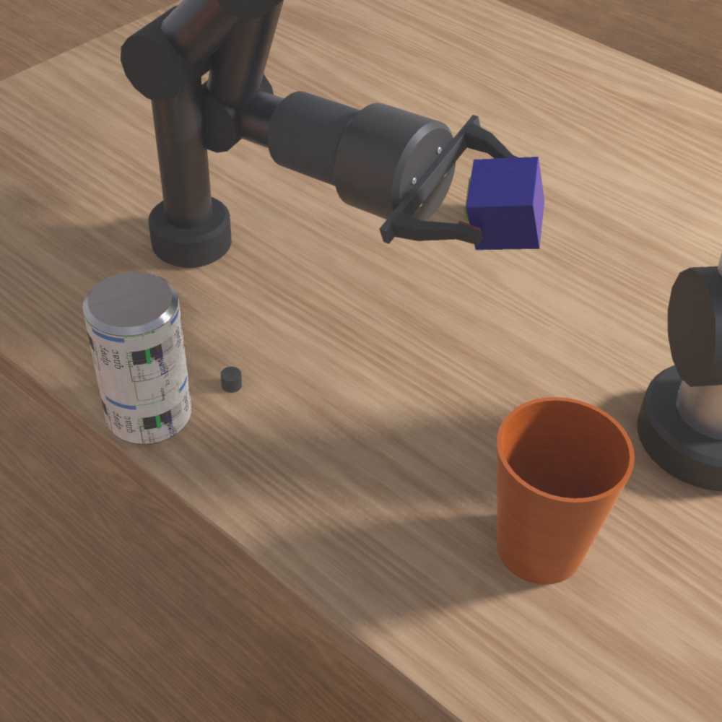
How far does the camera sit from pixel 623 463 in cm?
68.8

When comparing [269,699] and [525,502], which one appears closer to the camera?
[525,502]

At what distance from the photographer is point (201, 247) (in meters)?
0.942

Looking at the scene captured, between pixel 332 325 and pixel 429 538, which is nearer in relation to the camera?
pixel 429 538

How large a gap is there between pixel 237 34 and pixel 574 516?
42.4 centimetres

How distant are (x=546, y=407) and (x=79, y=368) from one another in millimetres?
385

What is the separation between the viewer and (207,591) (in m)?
1.697

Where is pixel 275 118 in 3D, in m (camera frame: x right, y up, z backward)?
(-0.068, 0.192, -0.846)

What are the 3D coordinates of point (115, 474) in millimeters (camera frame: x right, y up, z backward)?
(-426, -197, -1856)

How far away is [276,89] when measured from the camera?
1.174 metres

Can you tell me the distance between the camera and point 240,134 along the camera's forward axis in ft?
2.922

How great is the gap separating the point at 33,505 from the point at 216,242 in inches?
40.02

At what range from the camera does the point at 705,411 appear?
778 mm

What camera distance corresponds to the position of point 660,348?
0.906m

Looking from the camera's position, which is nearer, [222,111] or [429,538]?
[429,538]

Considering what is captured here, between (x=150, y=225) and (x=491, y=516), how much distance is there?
40.4cm

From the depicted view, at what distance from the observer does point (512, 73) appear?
3.986 ft
